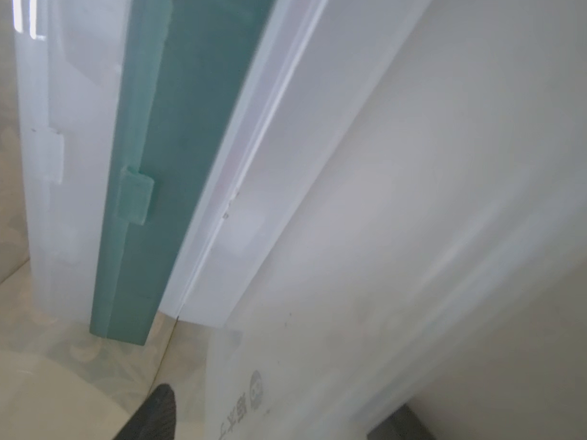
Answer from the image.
[request] Check whether the distance from the camera to the surface at (406,437) is below 2 inches. (Y/N)
[reply] N.
[request] the depth at the surface at (155,96)? Round it.
[reply] 3 inches.
[request] Find the distance between the surface at (146,428) and the camera. Round it.
[reply] 3 inches.
[request] What's the range from the camera to the surface at (104,49)? Round it.
[reply] 3 inches.
[request] Tell me whether the surface at (46,83) is closer to the camera than the surface at (135,257). (Y/N)
[reply] Y.
[request] Camera distance of the surface at (90,52)? Round it.
[reply] 3 inches.
